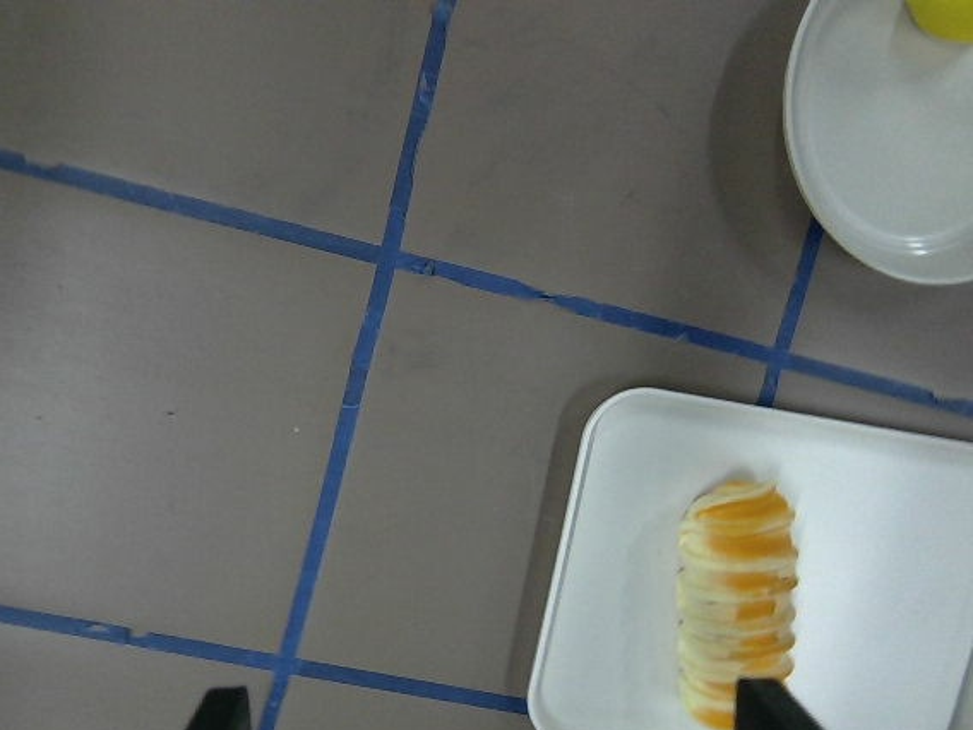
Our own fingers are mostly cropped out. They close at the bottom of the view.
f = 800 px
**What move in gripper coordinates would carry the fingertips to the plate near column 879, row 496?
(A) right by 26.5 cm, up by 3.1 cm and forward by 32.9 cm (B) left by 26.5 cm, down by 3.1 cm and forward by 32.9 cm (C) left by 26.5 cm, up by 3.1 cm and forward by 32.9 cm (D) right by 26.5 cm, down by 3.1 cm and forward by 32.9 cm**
D

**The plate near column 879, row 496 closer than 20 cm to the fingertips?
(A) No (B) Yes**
A

